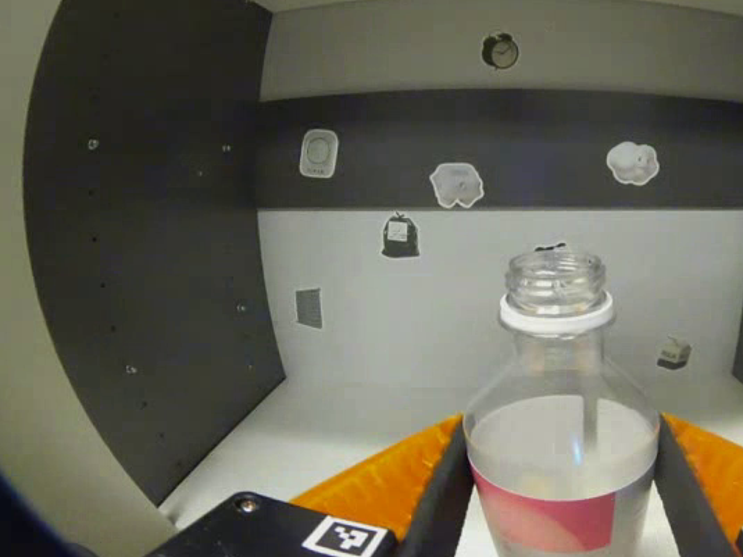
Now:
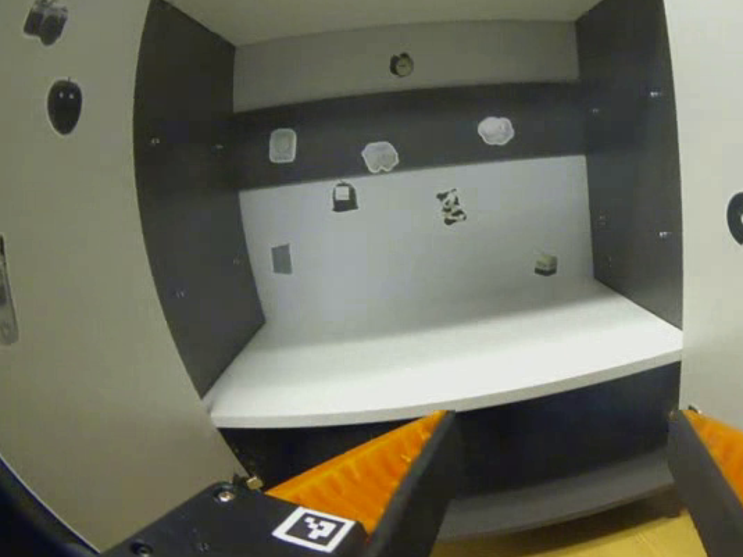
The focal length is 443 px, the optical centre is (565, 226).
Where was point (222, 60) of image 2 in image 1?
[250, 30]
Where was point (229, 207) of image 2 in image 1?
[244, 230]
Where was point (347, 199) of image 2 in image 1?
[405, 240]
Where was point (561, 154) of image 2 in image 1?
[720, 207]
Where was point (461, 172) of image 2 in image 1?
[573, 219]
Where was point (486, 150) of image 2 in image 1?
[614, 191]
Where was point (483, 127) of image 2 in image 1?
[616, 156]
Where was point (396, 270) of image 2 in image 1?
[464, 344]
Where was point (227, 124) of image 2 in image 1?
[247, 117]
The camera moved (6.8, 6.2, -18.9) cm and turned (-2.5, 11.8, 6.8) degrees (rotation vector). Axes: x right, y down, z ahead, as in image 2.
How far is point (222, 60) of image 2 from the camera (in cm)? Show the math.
In image 1: (250, 30)
Lens distortion: too large to triangulate
Estimated depth: about 41.1 cm
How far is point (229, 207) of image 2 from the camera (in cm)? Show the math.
In image 1: (244, 230)
Lens distortion: too large to triangulate
Estimated depth: about 45.3 cm
